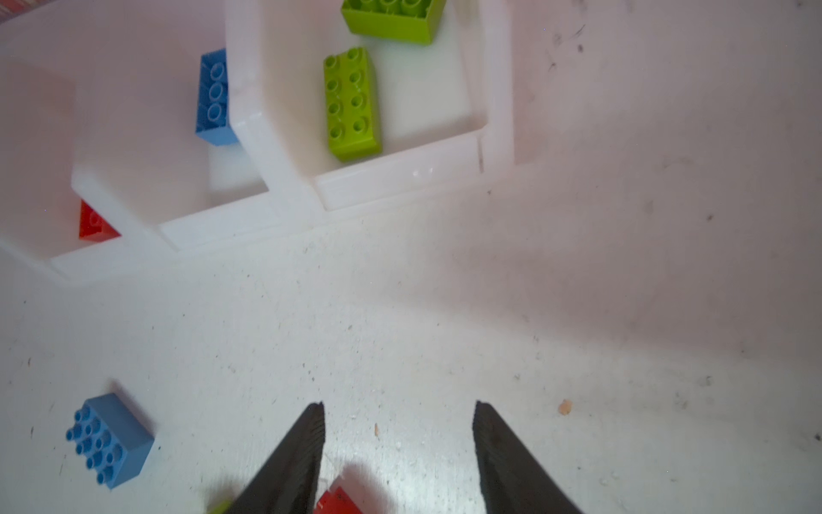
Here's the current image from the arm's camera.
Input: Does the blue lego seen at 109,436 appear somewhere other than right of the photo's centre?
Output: Yes
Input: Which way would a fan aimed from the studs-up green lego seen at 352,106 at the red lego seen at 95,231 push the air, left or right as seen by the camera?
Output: Left
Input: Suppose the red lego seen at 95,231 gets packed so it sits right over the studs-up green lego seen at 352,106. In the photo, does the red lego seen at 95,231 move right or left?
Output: Right
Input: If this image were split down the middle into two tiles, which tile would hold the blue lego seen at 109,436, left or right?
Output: Left
